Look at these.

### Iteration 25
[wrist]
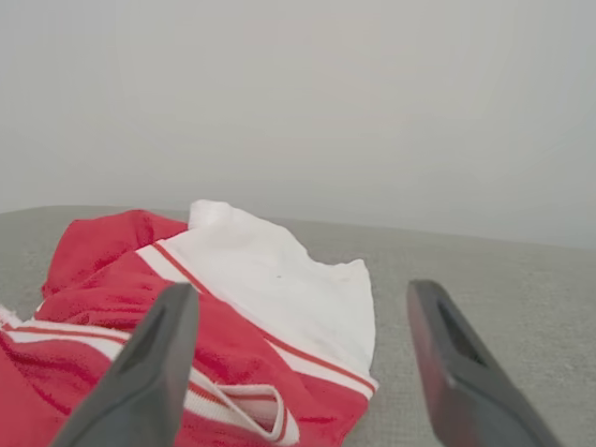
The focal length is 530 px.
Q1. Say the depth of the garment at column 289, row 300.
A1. About 31.6 cm


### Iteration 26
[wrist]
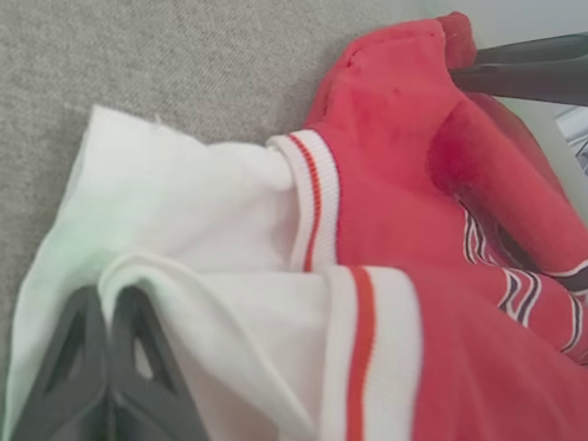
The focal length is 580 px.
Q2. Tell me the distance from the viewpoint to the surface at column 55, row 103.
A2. About 9.9 cm

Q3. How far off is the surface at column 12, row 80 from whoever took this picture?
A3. About 9.4 cm

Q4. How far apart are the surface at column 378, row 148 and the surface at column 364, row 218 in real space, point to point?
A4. About 3.5 cm


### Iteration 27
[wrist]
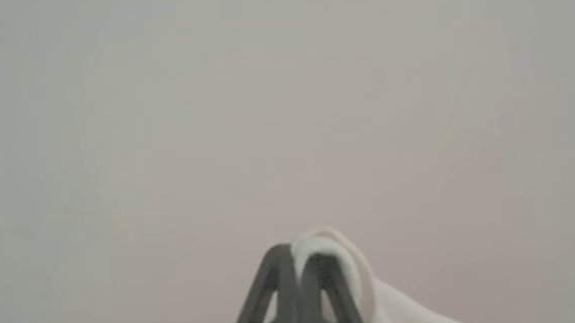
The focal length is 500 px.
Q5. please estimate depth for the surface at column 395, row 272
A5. About 28.6 cm

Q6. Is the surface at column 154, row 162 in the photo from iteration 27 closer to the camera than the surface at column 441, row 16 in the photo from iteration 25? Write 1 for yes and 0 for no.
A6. 1

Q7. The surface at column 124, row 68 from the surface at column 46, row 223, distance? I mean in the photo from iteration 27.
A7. About 7.5 cm

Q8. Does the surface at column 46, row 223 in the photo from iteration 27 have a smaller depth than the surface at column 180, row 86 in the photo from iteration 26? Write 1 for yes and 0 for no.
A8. 0

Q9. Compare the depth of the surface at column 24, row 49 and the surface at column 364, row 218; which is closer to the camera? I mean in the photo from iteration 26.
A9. The surface at column 24, row 49

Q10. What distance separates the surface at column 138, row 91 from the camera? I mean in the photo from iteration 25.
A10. About 54.1 cm

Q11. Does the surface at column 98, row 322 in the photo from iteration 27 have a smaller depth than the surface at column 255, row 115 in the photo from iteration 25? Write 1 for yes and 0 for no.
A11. 1

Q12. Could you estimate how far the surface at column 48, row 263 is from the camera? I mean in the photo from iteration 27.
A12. About 22.0 cm

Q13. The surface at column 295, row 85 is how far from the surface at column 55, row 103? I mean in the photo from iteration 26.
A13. About 9.1 cm

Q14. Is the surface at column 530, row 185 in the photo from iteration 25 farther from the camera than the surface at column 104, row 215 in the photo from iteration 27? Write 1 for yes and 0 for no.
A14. 1

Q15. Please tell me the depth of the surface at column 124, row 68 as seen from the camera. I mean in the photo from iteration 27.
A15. About 21.4 cm

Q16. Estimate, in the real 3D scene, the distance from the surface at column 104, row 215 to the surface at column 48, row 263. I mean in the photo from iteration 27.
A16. About 3.3 cm

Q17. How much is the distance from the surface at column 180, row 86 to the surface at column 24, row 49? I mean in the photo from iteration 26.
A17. About 4.1 cm

